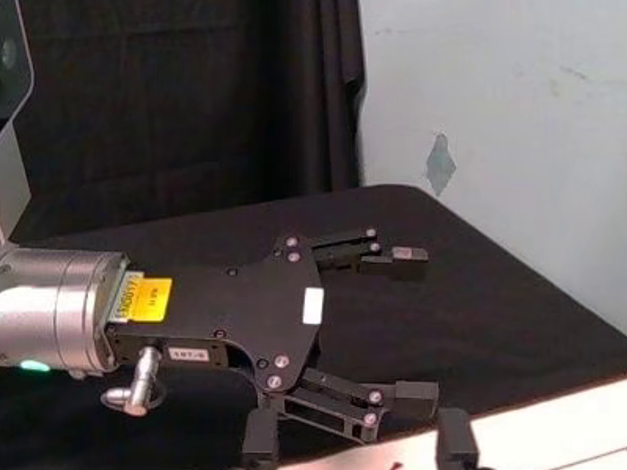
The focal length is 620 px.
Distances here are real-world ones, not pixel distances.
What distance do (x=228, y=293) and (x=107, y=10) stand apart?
624 mm

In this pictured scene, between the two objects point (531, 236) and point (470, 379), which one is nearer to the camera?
point (470, 379)

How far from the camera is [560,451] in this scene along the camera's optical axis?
0.371 metres

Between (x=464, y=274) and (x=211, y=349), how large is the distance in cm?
35.6

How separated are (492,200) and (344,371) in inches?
11.36

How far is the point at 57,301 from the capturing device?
277 millimetres

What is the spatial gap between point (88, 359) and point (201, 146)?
644 mm

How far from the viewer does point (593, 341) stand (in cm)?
47.2

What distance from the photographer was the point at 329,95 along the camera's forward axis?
90.6 centimetres

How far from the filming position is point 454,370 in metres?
0.451

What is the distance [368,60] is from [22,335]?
71.6 cm

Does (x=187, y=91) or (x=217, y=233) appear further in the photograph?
(x=187, y=91)

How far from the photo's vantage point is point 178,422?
1.380 ft

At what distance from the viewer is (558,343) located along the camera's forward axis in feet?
1.549

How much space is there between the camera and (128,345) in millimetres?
285

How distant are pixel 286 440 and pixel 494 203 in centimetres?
36.5

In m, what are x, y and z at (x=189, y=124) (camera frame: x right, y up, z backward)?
(-0.175, 0.155, -0.879)

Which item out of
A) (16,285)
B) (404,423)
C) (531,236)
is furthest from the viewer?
(531,236)

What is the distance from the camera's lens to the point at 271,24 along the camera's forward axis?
2.906 ft

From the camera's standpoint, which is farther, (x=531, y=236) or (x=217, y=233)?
(x=217, y=233)

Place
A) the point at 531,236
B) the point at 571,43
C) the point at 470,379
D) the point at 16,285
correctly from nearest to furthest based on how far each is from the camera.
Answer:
the point at 16,285, the point at 470,379, the point at 571,43, the point at 531,236

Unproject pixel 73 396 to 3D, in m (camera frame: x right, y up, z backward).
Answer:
(-0.175, -0.118, -0.453)

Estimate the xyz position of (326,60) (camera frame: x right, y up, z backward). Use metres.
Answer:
(0.018, 0.250, -0.888)
